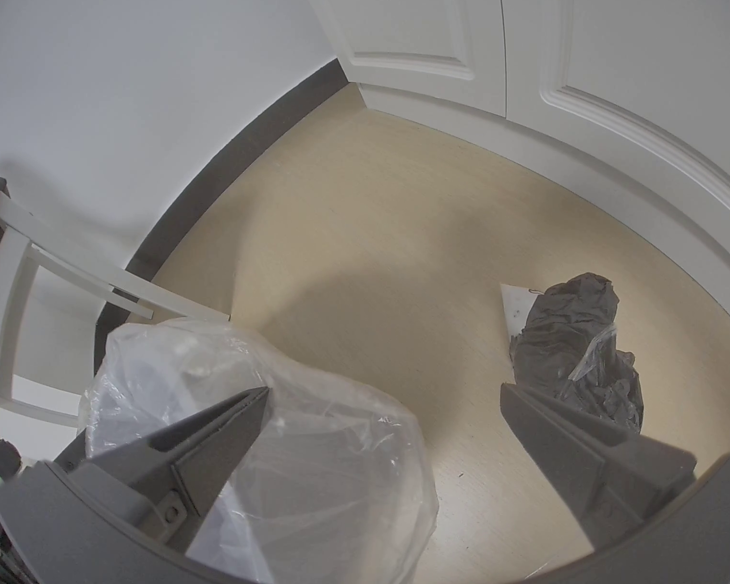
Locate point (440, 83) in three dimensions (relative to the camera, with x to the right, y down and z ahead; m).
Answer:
(0.111, -0.312, 0.287)

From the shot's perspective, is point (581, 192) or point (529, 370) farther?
point (581, 192)

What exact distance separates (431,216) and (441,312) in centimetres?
14.9

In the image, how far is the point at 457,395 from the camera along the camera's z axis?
0.264 meters

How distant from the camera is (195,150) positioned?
525mm

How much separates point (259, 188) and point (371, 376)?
20.65 inches

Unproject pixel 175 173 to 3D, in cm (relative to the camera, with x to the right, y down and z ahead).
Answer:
(-51.7, -30.2, 52.8)

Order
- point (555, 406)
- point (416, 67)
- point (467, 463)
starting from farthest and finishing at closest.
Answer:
point (416, 67), point (467, 463), point (555, 406)

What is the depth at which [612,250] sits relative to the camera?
230mm

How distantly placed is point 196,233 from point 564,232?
84.0 centimetres

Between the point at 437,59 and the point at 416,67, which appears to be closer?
the point at 437,59

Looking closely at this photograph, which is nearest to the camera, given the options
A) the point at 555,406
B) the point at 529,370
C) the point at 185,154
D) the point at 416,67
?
the point at 555,406

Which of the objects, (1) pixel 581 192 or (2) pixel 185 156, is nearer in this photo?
(1) pixel 581 192

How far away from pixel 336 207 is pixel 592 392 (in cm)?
43.5

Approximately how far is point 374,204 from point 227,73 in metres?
0.534

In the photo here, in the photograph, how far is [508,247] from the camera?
0.293 metres

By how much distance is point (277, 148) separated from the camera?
61.8cm

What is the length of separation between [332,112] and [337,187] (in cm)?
32.4

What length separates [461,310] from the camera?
0.293 m

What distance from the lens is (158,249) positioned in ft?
2.035

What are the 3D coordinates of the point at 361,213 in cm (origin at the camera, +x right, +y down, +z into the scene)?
(-0.7, -13.1, 40.8)

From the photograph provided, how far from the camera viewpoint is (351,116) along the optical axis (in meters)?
0.538

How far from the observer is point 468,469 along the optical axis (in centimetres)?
23.1
